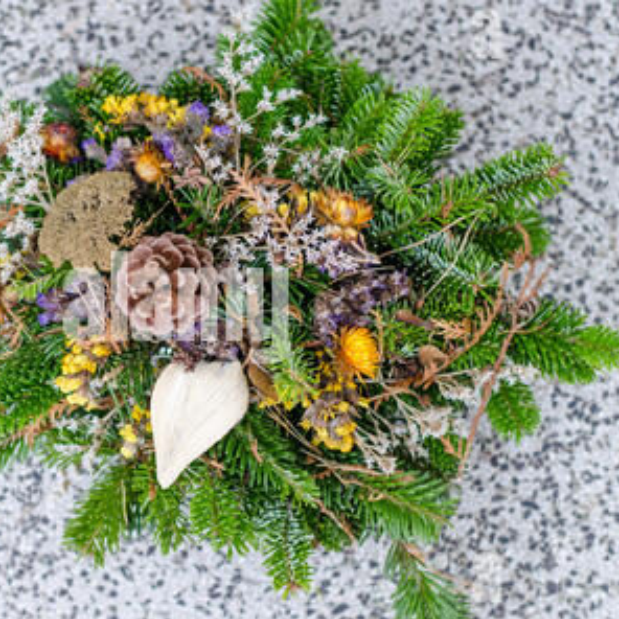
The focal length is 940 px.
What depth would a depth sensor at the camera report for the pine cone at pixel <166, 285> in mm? Somewhere near 458 millimetres.
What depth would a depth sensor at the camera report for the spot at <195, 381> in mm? Somewhere near 483 millimetres.
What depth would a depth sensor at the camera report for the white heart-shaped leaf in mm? Somewhere near 480 millimetres.
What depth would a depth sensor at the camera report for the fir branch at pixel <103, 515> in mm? Somewhere near 519 millimetres.
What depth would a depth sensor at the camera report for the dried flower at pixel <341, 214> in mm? Somewhere near 482 millimetres.
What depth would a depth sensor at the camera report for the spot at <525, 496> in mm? Somewhere near 647 millimetres.
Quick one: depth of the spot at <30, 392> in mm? The spot at <30, 392> sits about 507 millimetres away.
